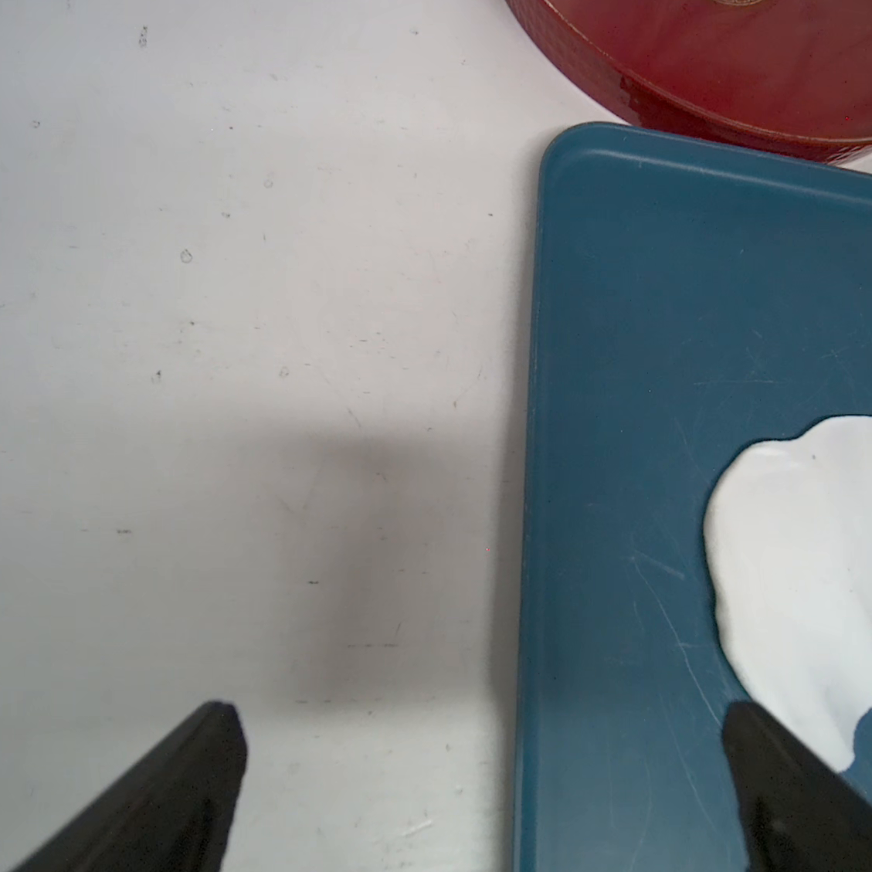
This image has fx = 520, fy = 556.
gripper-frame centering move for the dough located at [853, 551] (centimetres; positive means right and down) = 14, 4
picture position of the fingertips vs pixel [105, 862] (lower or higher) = higher
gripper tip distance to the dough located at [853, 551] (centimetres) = 18
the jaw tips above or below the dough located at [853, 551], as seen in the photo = below
